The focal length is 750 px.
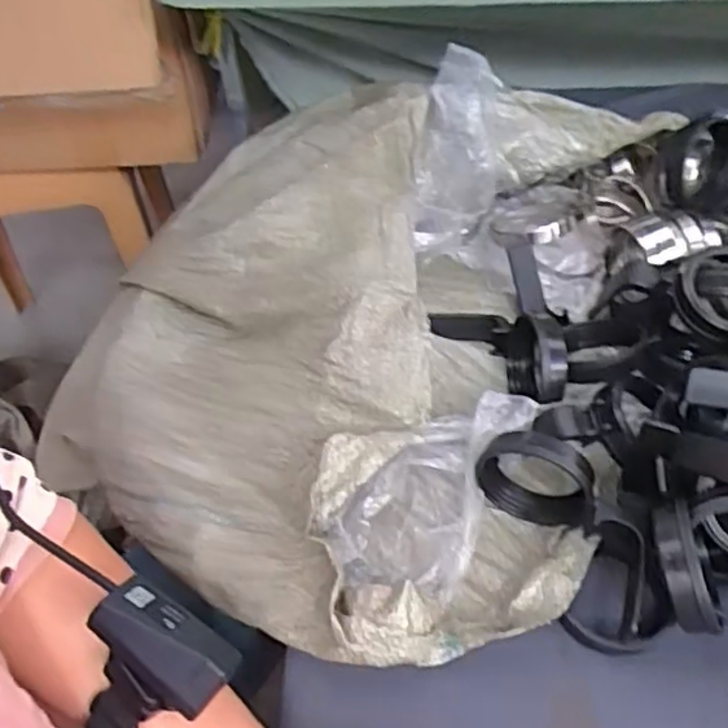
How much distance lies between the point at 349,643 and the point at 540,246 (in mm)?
388

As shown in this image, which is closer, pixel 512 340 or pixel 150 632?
pixel 150 632

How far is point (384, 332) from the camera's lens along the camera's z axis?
53.9cm

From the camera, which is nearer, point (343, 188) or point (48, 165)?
point (343, 188)

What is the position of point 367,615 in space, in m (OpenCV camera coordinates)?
(0.002, 0.135, 0.403)

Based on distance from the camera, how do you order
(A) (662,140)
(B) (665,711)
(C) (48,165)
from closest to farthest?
1. (B) (665,711)
2. (A) (662,140)
3. (C) (48,165)

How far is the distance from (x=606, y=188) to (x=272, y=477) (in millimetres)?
403

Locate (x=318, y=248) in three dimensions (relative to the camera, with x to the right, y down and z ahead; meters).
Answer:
(-0.035, -0.088, 0.570)

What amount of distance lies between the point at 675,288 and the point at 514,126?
0.674ft

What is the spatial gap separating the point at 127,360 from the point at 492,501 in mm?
287

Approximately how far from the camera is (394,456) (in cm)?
48.1

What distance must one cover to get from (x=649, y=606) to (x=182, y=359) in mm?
364

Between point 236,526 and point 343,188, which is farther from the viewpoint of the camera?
point 343,188

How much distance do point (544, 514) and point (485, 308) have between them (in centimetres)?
19.1

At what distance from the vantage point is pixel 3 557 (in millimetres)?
387

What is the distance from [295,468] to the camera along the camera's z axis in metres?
0.514

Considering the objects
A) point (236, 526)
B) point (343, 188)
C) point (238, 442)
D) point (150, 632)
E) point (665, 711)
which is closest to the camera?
point (150, 632)

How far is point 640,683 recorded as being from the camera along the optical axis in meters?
0.419

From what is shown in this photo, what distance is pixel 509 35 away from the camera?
0.859m

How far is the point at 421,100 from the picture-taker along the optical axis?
22.97 inches

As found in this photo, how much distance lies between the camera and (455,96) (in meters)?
0.606

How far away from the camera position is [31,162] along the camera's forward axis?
2.922 feet

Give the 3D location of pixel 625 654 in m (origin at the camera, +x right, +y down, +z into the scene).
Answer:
(0.147, 0.164, 0.425)
